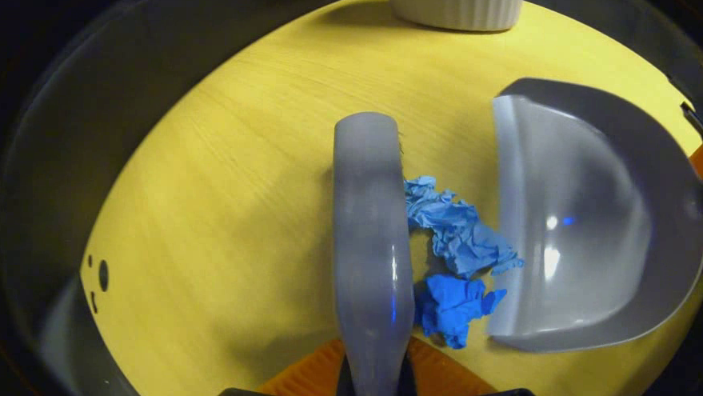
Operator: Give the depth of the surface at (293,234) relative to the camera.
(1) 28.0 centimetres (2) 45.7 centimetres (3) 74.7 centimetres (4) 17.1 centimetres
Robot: (4) 17.1 centimetres
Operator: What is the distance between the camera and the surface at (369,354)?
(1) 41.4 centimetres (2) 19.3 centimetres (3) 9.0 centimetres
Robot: (3) 9.0 centimetres
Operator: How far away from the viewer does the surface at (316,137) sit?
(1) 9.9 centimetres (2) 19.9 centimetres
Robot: (2) 19.9 centimetres
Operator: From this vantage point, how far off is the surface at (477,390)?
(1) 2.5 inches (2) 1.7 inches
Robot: (1) 2.5 inches
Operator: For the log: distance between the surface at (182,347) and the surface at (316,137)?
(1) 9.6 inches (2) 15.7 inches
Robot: (1) 9.6 inches
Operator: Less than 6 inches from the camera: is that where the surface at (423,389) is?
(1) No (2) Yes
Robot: (2) Yes
